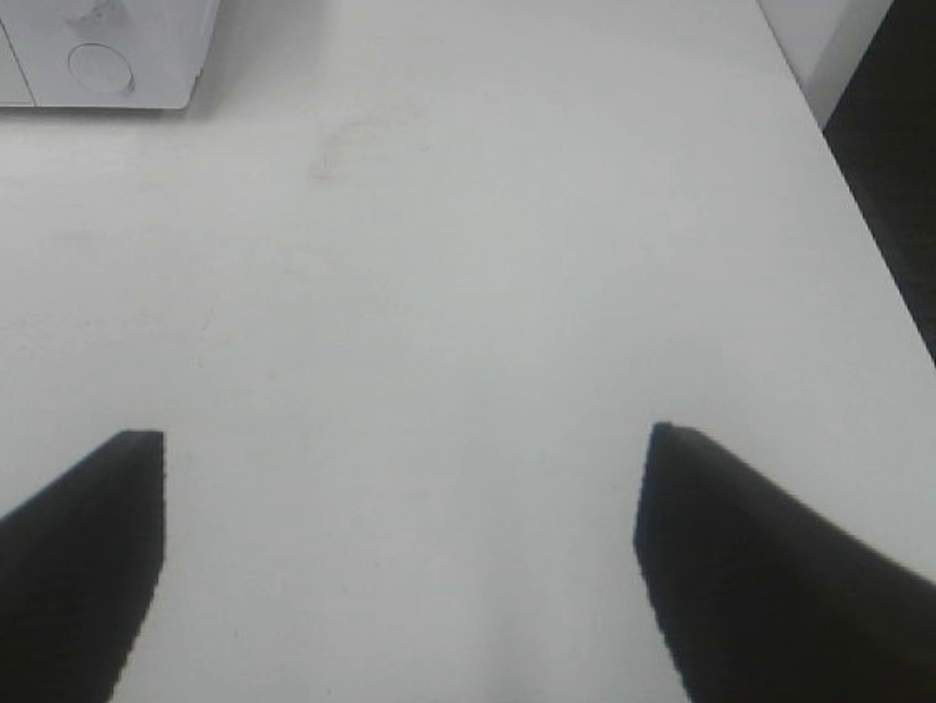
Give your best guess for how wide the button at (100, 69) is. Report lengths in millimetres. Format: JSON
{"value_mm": 35}
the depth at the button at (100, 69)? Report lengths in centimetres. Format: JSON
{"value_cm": 48.8}
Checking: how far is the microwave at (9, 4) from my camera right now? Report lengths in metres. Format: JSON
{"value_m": 0.455}
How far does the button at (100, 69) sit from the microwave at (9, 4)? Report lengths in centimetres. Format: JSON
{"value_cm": 5.6}
